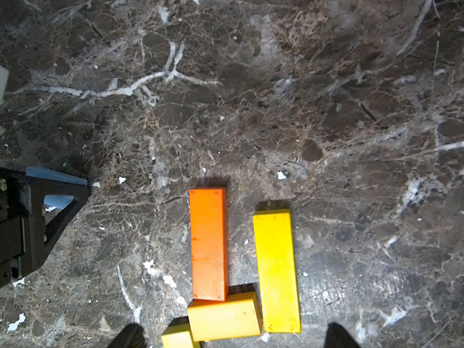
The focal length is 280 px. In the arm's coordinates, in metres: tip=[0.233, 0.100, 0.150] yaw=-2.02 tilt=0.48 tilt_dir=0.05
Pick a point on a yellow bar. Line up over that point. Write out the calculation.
Yellow bar: pixel (272, 222)
Spot straight below the gripper: (271, 236)
Offset right in the image ≈ 0.000 m
Offset up in the image ≈ 0.011 m
Image right, in the arm's axes = (cos(yaw), sin(yaw)) = (cos(-2.02), sin(-2.02)) = (-0.434, -0.901)
Image up, in the arm's axes = (-sin(yaw), cos(yaw)) = (0.901, -0.434)
Move = offset right * image right + offset up * image up = 0.000 * (-0.434, -0.901) + 0.011 * (0.901, -0.434) = (0.010, -0.005) m
Target = tip + move = (0.233, 0.100) + (0.010, -0.005) = (0.243, 0.095) m
Distance to move = sqrt(0.010^2 + (-0.005)^2) = 0.011 m
Lined up before the move (within 0.02 m)? 0.011 < 0.02, so yes
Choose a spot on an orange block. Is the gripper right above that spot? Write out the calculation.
Orange block: pixel (208, 199)
Spot straight below the gripper: (271, 236)
Offset right in the image ≈ -0.052 m
Offset up in the image ≈ 0.026 m
Image right, in the arm's axes = (cos(yaw), sin(yaw)) = (cos(-2.02), sin(-2.02)) = (-0.434, -0.901)
Image up, in the arm's axes = (-sin(yaw), cos(yaw)) = (0.901, -0.434)
Move = offset right * image right + offset up * image up = -0.052 * (-0.434, -0.901) + 0.026 * (0.901, -0.434) = (0.046, 0.036) m
Target = tip + move = (0.233, 0.100) + (0.046, 0.036) = (0.279, 0.136) m
Distance to move = sqrt(0.046^2 + 0.036^2) = 0.058 m
Lined up (within 0.02 m)? 0.058 >= 0.02, so no
